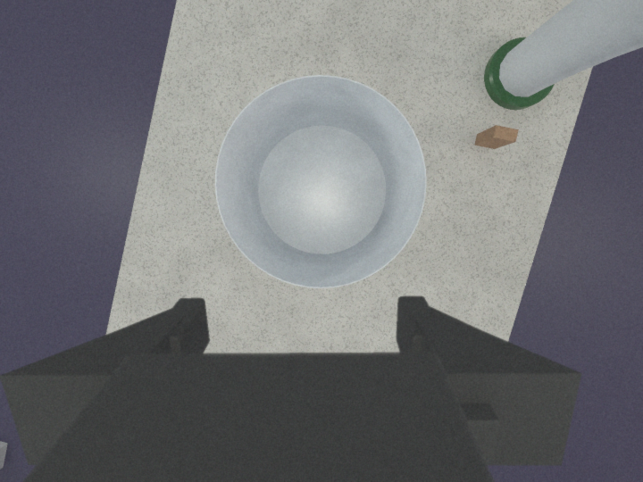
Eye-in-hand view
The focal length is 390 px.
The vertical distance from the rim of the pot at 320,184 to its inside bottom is 159 mm.
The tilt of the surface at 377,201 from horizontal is 0°.
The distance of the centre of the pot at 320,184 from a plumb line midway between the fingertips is 60 mm.
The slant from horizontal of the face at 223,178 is 85°.
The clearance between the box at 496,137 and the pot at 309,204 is 126 mm.
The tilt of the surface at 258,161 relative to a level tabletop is 85°.
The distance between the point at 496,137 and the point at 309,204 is 254 mm.
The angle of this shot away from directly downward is 5°.
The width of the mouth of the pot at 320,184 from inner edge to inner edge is 207 mm.
